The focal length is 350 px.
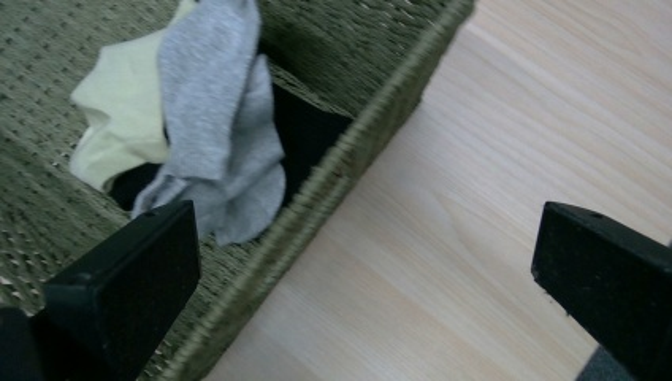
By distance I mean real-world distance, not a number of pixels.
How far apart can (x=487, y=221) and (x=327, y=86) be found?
0.15 meters

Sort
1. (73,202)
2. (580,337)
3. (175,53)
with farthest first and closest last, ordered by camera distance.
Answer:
1. (73,202)
2. (580,337)
3. (175,53)

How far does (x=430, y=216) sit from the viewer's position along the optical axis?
9.52 inches

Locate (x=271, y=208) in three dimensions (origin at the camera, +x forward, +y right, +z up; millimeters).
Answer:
(220, -40, -12)

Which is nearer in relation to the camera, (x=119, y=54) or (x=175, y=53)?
(x=175, y=53)

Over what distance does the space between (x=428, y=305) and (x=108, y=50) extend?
287mm

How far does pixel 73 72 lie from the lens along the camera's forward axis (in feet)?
0.88

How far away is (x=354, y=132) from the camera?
0.13 m

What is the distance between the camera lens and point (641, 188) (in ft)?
0.77

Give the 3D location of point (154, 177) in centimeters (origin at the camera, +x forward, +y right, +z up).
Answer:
(22.9, -12.1, 0.9)

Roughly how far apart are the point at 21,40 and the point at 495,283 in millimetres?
406

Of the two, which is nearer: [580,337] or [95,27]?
[580,337]

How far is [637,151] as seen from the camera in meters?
0.24

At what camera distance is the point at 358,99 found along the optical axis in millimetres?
249

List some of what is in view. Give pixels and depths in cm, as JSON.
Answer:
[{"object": "pale yellow sock", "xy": [119, 119], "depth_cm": 22.4}, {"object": "grey sock", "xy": [214, 119], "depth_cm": 18.7}]

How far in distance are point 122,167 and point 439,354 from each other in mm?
247

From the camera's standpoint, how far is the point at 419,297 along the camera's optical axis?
237 mm

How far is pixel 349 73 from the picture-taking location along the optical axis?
0.825 feet
